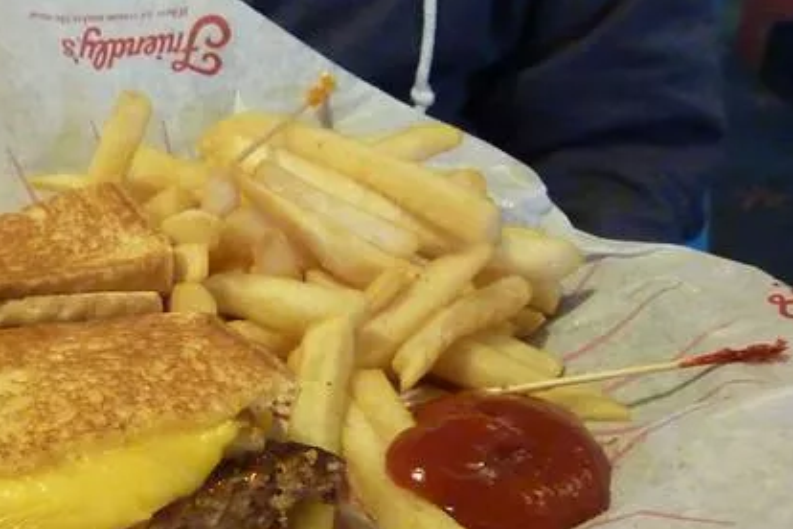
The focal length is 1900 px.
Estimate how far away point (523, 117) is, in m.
0.63
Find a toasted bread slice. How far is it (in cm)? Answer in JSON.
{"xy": [16, 401], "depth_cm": 42.0}
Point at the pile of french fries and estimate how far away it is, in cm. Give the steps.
Pixel: (351, 292)
Edge pixels: (144, 96), (587, 418)
Size in the image = √((587 − 144)² + (418 − 96)²) = 548 px
Real size ≈ 14.0 cm
Depth = focal length × real size ÷ size in the image = 1900 × 14.0 ÷ 548 = 48.5 cm
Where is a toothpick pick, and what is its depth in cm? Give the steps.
Pixel: (650, 368)
Edge pixels: (489, 391), (788, 345)
Size in the image = √((788 − 489)² + (391 − 345)²) = 303 px
Real size ≈ 7.3 cm
Depth = focal length × real size ÷ size in the image = 1900 × 7.3 ÷ 303 = 45.8 cm
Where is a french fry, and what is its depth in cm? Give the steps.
Pixel: (401, 183)
Edge pixels: (286, 129), (497, 229)
Size in the image = √((497 − 286)² + (229 − 129)²) = 233 px
Real size ≈ 6.0 cm
Depth = focal length × real size ÷ size in the image = 1900 × 6.0 ÷ 233 = 48.9 cm
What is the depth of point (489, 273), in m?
0.50
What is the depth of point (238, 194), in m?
0.51
